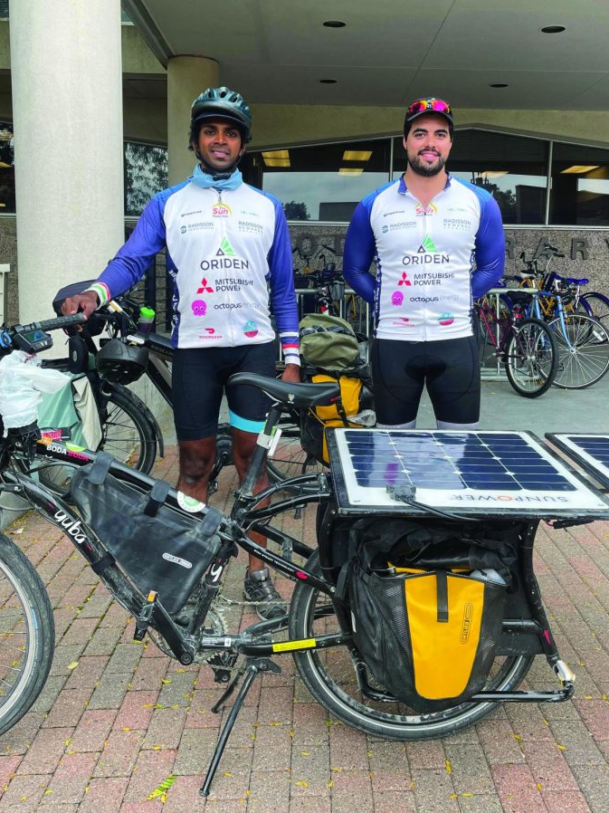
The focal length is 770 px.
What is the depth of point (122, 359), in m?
4.348
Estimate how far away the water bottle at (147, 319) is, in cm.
500.4
